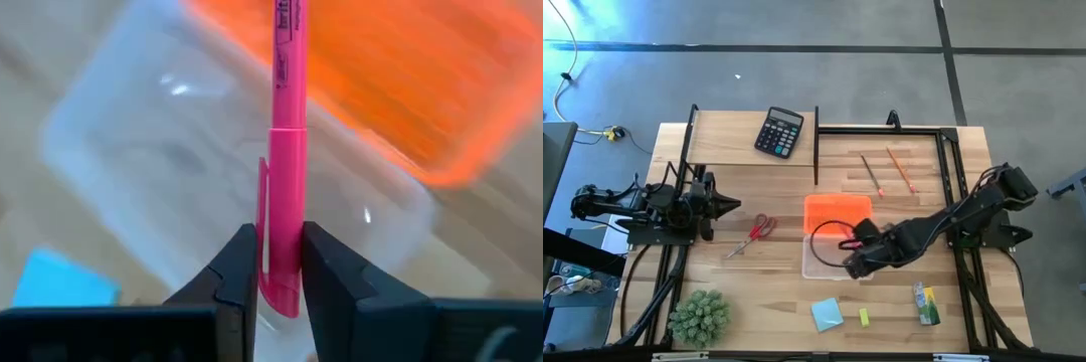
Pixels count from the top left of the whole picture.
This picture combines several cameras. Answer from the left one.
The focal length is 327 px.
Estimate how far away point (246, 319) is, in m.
0.06
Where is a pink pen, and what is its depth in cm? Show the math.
Location: (286, 150)
Edge pixels: (268, 157), (305, 159)
Size in pixels = √((305 - 268)² + (159 - 157)²) = 37 px
Actual size ≈ 1.1 cm
Depth = focal length · actual size / size in pixels = 327 · 1.1 / 37 = 9.7 cm
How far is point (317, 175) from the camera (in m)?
0.21
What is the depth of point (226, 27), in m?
0.23
